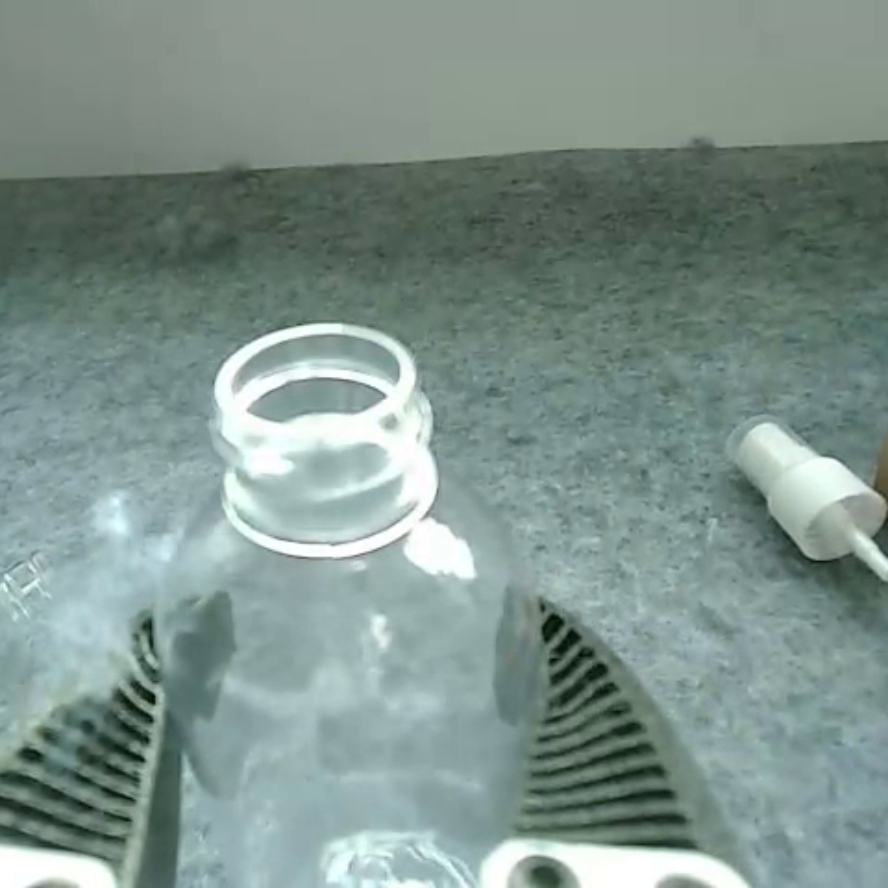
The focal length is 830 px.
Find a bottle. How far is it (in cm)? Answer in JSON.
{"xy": [350, 637], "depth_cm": 9.5}
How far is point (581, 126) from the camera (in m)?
0.415
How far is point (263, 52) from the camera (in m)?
0.439
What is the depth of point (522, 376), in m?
0.304
